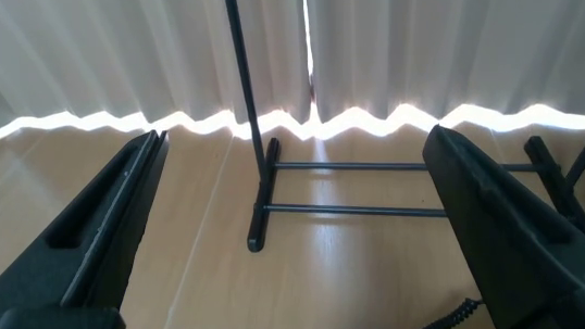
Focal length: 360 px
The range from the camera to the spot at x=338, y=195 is 1017 millimetres.
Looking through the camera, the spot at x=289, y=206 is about 988 millimetres away.
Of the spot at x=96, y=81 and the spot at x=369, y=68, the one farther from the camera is the spot at x=96, y=81.
